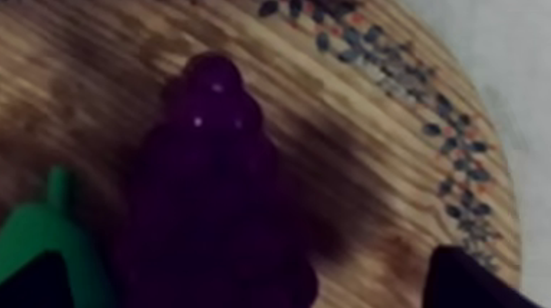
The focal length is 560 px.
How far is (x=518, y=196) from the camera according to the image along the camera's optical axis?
21.7 centimetres

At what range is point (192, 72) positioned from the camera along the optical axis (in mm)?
178

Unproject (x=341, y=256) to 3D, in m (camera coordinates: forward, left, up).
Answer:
(0.207, -0.025, -0.039)

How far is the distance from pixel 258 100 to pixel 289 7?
0.111 ft

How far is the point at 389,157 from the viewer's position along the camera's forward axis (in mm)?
199

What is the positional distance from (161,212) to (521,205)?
0.15 metres

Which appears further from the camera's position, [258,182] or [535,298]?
[535,298]

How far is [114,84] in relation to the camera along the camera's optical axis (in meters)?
0.19

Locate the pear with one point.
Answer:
(36,262)

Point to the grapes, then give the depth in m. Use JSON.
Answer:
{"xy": [217, 233], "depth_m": 0.157}

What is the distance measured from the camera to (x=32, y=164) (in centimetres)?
19.3

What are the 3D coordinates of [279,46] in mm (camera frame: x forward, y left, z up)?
(190, -1, 37)

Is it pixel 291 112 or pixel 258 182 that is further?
pixel 291 112

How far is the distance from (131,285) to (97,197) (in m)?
0.05

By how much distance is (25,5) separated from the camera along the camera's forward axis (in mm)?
178

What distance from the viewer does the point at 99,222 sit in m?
0.20

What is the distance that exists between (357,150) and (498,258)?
0.07 meters

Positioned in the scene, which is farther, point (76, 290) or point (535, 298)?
point (535, 298)

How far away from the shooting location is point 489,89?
21.0 cm
